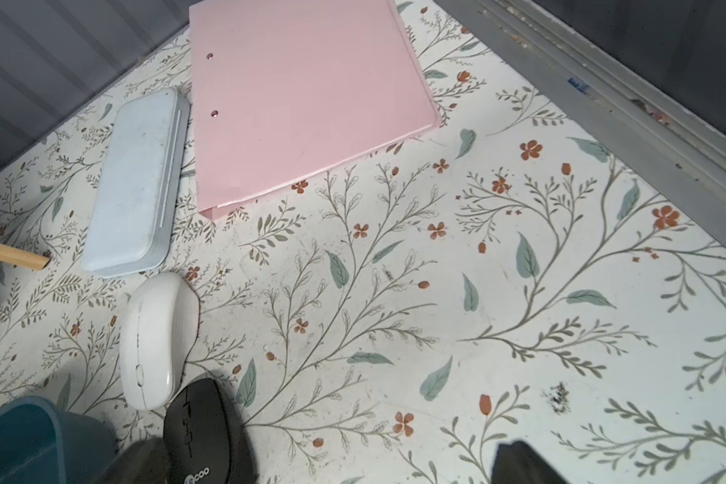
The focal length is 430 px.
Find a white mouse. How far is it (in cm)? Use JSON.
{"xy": [159, 329], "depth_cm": 35.9}
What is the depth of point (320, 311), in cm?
34.4
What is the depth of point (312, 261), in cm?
36.7
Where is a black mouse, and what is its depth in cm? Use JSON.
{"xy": [209, 479], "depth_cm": 28.9}
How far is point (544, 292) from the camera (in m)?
0.290
